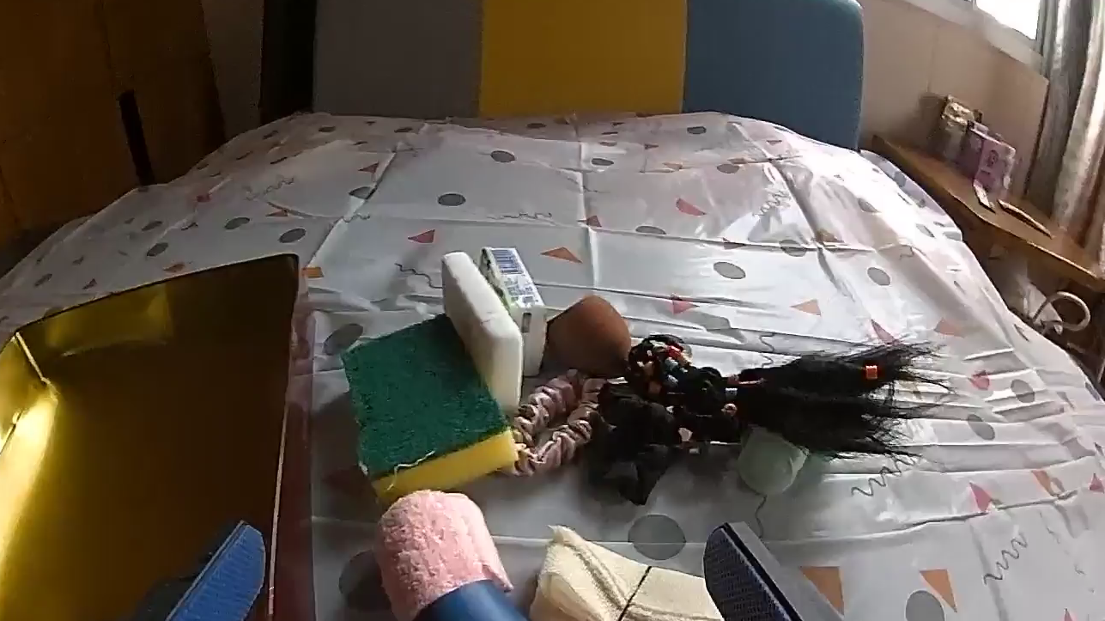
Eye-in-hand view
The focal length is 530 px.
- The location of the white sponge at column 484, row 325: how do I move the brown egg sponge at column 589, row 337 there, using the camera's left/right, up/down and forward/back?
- left 6.2 centimeters, up 0.4 centimeters and back 3.5 centimeters
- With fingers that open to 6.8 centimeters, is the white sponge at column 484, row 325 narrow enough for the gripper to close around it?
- yes
